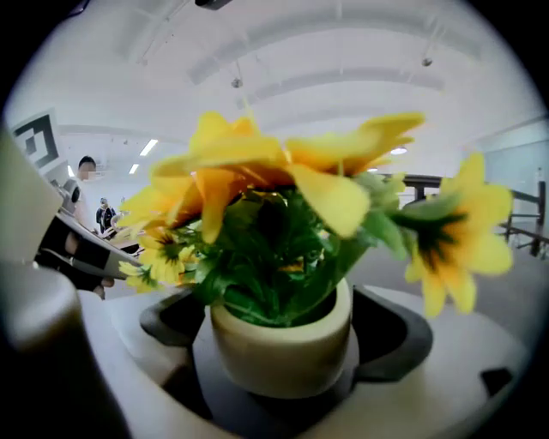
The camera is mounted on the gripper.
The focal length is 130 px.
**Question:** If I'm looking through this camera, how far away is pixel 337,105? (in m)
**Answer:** ~2.777 m

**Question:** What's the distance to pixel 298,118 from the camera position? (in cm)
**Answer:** ~340.5 cm

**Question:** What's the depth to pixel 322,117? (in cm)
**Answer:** ~329.9 cm

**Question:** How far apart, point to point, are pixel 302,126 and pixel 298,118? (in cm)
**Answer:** ~34.8 cm

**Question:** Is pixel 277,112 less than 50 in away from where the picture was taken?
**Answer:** No

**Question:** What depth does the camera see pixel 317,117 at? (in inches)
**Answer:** ~129.4 in

